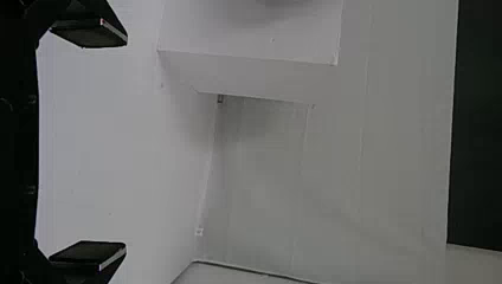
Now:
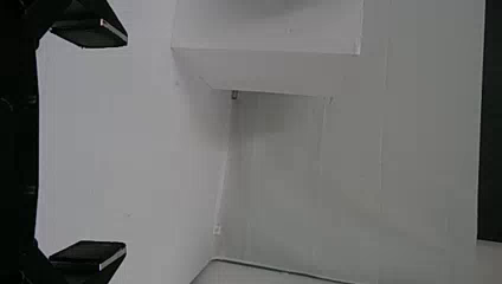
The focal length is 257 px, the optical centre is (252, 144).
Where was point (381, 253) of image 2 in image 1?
[358, 256]
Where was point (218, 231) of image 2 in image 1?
[200, 233]
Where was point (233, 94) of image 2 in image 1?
[219, 97]
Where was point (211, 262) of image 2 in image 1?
[192, 264]
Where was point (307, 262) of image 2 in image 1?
[287, 264]
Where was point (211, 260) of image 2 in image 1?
[192, 262]
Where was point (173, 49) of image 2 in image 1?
[159, 52]
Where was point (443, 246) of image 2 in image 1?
[415, 249]
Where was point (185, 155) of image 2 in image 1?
[168, 156]
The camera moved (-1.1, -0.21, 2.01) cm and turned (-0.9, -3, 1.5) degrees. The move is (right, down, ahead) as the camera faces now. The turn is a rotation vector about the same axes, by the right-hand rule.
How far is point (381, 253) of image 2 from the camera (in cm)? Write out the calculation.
Match in image 1: (358, 256)
Lens distortion: small
Without the rotation = (358, 256) rotated by (0.9, 3, -1.5) degrees = (376, 251)
Parallax in x = 376 − 381 = -5 px, too small to triangulate
Estimated depth ≈ 95.4 cm
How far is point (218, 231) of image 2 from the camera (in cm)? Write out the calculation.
Match in image 1: (200, 233)
Lens distortion: small
Without the rotation = (200, 233) rotated by (0.9, 3, -1.5) degrees = (216, 229)
Parallax in x = 216 − 218 = -2 px, too small to triangulate
Estimated depth ≈ 104.3 cm
